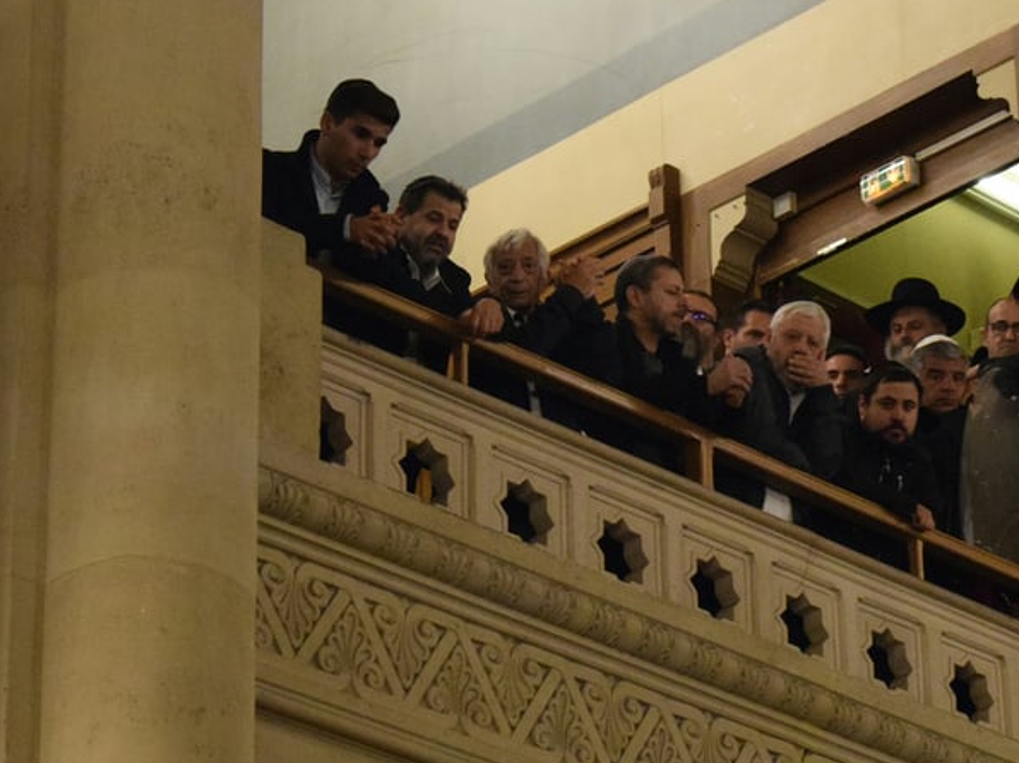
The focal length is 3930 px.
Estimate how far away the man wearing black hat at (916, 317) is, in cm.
1289.1
